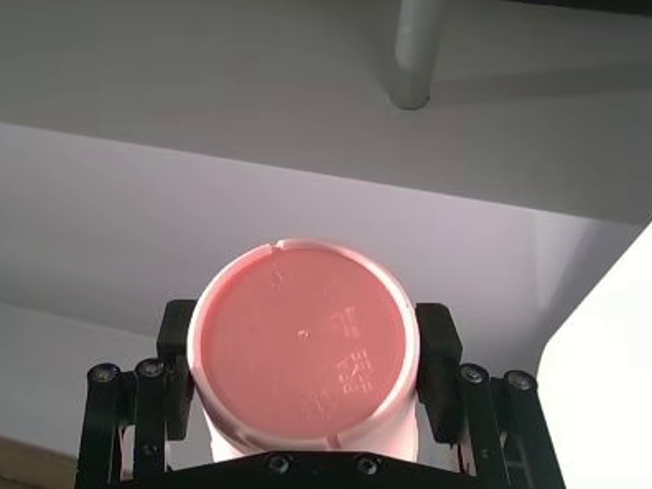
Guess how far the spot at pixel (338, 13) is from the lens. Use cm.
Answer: 89.7
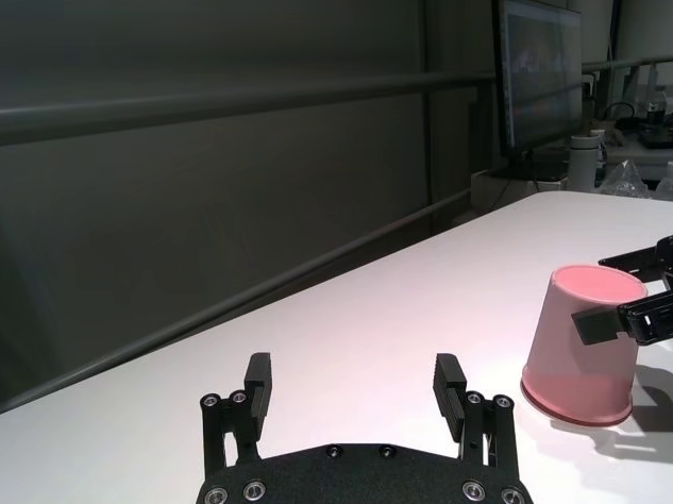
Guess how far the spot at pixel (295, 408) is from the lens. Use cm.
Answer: 30.6
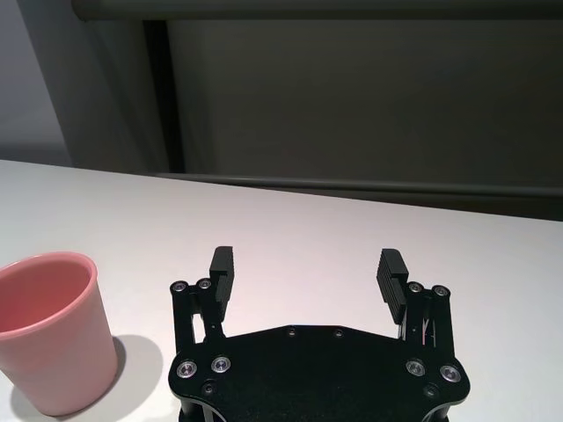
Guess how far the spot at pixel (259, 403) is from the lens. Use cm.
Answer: 9.5
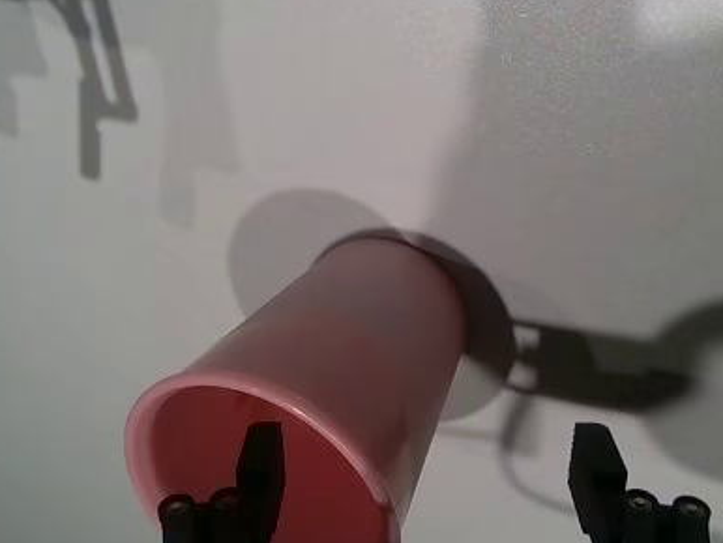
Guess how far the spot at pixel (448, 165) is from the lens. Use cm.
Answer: 19.8
